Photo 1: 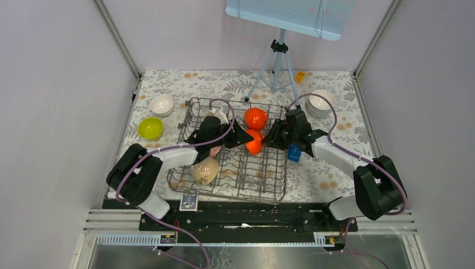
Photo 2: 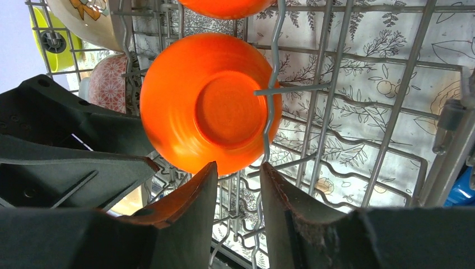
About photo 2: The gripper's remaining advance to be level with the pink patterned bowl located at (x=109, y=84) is 12.1 centimeters.
